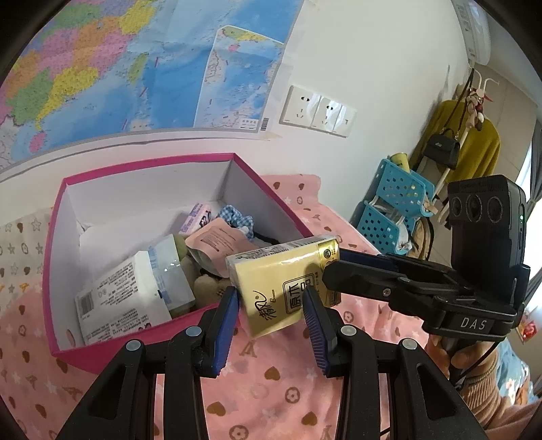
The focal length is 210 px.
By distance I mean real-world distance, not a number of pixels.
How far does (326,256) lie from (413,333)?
1.070 ft

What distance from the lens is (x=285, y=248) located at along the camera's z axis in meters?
0.13

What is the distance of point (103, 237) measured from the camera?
0.825ft

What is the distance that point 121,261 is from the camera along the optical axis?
0.24 meters

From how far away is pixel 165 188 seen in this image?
1.004 feet

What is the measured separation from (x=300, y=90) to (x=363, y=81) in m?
0.22

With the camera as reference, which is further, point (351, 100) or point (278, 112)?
point (351, 100)

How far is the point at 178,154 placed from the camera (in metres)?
0.31

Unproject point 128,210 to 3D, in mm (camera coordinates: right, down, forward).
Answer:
(-237, -46, 283)

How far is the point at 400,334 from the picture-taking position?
29.0 cm

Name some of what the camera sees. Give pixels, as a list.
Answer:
- pink box [101,354]

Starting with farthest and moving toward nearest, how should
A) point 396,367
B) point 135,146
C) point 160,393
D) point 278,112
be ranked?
point 278,112 → point 135,146 → point 160,393 → point 396,367

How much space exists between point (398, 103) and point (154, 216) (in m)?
0.82

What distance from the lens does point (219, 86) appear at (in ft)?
0.86

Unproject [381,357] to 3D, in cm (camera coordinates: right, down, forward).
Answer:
(4.3, 4.7, 6.4)

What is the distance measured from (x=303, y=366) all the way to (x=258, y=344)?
0.211 feet

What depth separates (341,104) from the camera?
42.2cm

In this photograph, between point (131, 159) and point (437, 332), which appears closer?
point (437, 332)
